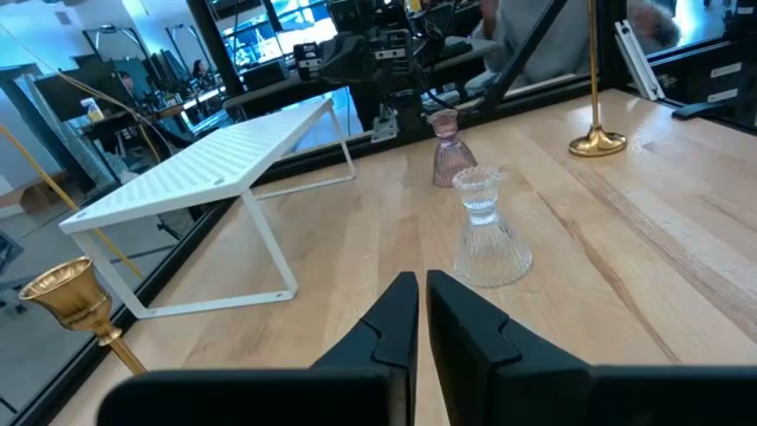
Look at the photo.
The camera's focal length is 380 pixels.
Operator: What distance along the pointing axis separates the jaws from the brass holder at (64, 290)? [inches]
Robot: 2.5
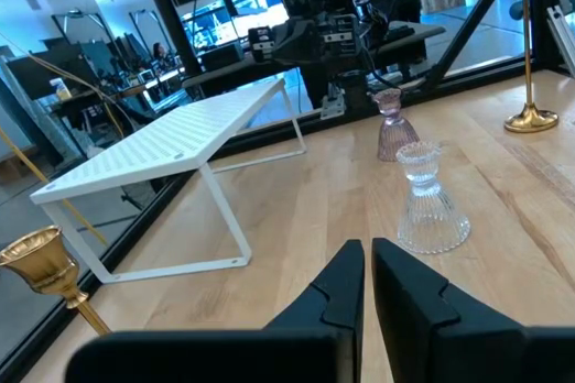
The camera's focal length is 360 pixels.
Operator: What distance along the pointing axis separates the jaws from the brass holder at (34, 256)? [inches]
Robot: 2.5
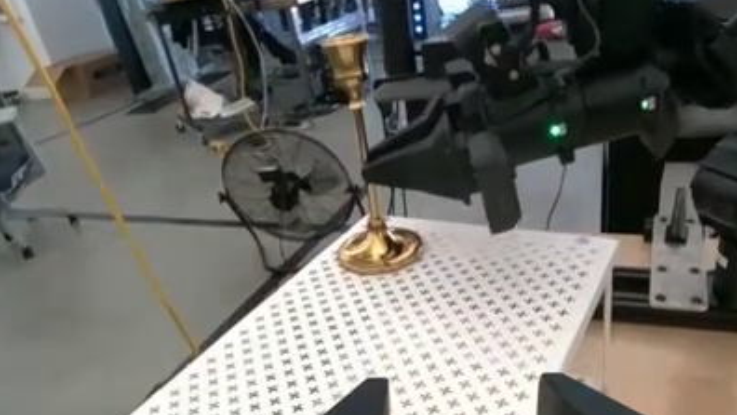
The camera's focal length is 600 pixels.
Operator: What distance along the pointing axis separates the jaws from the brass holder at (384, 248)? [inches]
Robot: 13.3
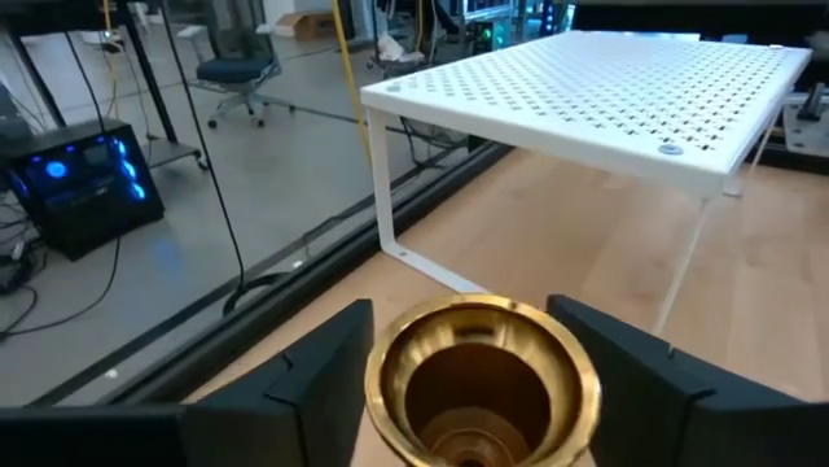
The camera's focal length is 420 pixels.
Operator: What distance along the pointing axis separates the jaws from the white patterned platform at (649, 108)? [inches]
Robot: 5.6
